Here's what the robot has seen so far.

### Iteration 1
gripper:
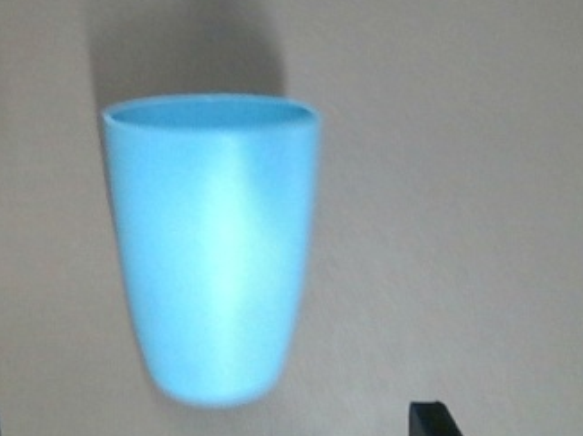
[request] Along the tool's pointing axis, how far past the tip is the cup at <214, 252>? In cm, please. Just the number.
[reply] 6.6

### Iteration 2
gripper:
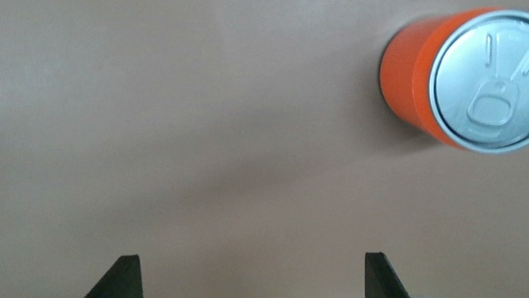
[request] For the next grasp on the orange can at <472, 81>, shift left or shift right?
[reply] right
